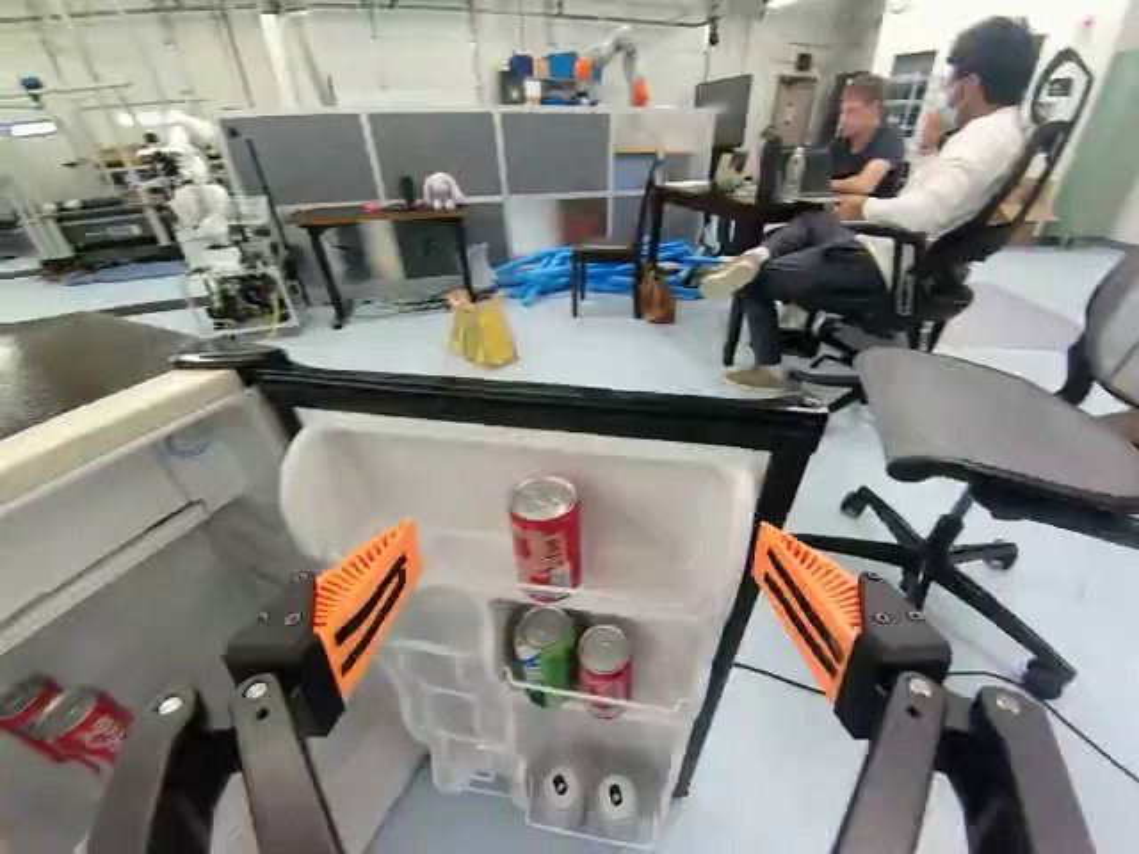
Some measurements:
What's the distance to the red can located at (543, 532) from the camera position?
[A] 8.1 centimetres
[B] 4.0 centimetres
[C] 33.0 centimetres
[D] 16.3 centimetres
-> C
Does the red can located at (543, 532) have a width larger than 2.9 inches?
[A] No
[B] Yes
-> A
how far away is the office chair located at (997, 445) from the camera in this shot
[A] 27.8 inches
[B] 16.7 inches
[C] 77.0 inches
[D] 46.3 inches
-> A
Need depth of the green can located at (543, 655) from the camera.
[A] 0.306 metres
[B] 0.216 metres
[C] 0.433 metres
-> C
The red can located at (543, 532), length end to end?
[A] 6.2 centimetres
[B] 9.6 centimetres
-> B
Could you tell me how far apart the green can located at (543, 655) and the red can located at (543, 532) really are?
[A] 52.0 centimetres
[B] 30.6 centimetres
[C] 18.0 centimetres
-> C
